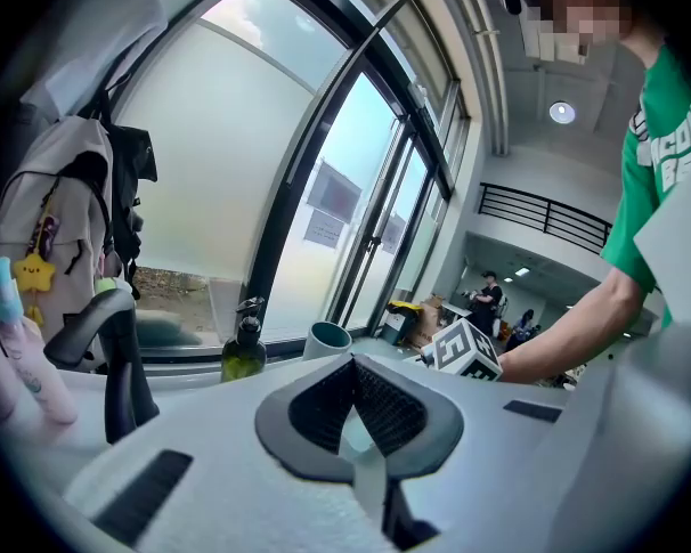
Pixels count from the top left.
Q: Distance to the point at (458, 287) exceeds distance to the point at (305, 332) by how much? Give it in m. Reply in plain English.
A: It's 2.9 meters deeper.
Q: Tell me the distance from the viewpoint to the point at (279, 154). Give it in m. Reply in plain English.
A: The point at (279, 154) sits about 0.8 meters away.
Q: does the point at (403, 299) sit further than 5 meters away from the lens
A: Nope.
Q: Camera distance of the point at (382, 338)? Give it in m. Reply in plain English.
A: About 2.3 meters.
Q: how far away is the point at (382, 338) from the point at (305, 332)
Give it in m. Reply in plain English.
A: approx 1.2 meters
Q: I need the actual distance from the point at (279, 154) to the point at (286, 336), not the on-screen one. Give it in m. Reply in plain English.
A: Estimated: 1.3 meters.
